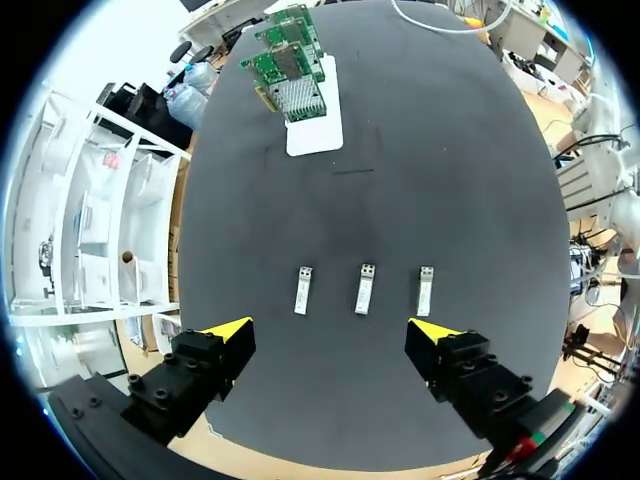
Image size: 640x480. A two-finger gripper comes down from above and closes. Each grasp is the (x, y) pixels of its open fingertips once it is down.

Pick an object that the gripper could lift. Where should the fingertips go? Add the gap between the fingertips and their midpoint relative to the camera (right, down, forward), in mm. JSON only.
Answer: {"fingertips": [[409, 290], [437, 291]], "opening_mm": 35, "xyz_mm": [108, 53, 220]}

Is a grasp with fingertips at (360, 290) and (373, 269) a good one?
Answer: No

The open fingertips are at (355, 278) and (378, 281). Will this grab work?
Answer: Yes

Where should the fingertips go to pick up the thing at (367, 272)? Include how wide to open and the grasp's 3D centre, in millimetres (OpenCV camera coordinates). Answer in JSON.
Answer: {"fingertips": [[350, 287], [381, 291]], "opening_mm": 36, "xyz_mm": [41, 52, 235]}

